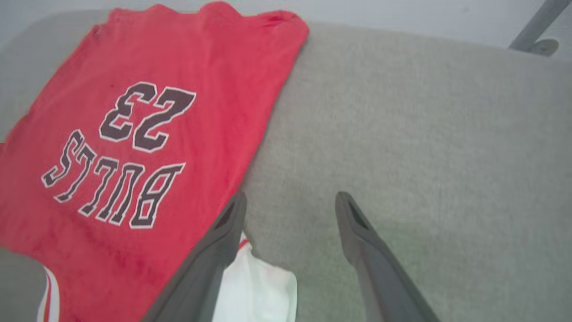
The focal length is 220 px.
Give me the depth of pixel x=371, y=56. 269 mm, roughly.
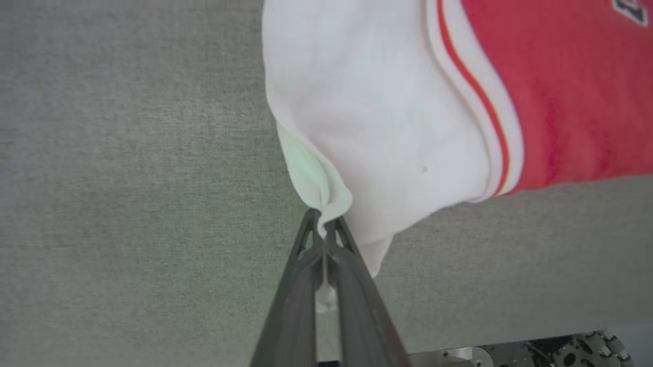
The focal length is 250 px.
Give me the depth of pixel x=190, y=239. 124 mm, roughly.
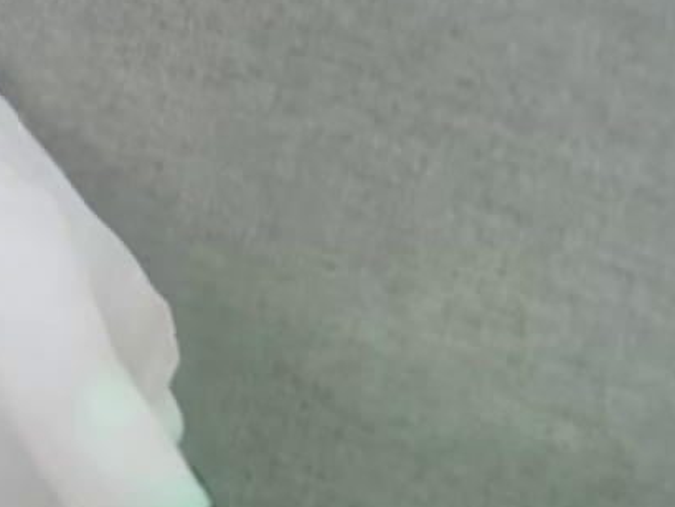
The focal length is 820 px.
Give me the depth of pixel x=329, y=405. 145 mm, roughly.
